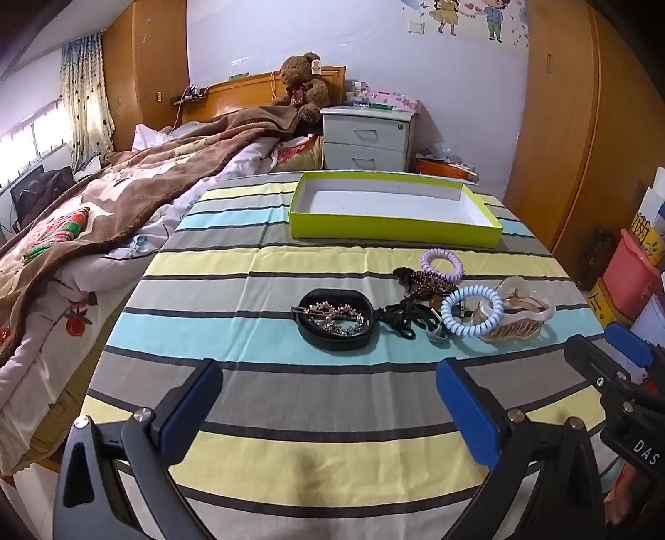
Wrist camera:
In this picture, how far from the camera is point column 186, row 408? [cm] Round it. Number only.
8

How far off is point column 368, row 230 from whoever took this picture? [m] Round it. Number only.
0.29

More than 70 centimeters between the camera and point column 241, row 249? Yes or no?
No

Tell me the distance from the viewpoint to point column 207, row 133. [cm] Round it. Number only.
110

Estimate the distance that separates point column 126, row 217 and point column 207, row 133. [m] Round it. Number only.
0.93

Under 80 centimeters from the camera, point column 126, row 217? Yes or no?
Yes

